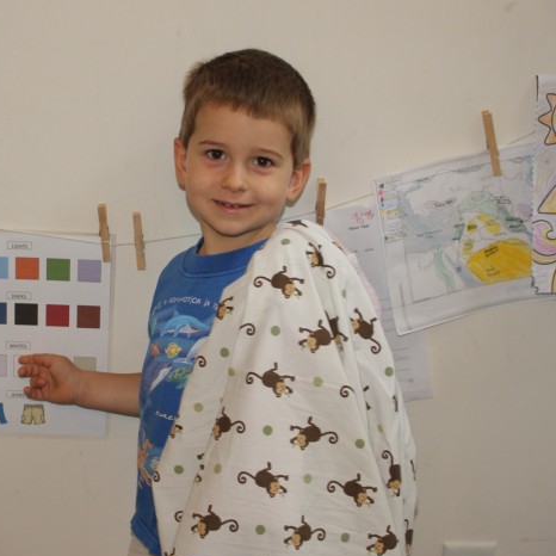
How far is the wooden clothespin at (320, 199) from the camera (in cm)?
122.1
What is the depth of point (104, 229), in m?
1.220
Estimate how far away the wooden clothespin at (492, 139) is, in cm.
121.6
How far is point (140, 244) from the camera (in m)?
1.225
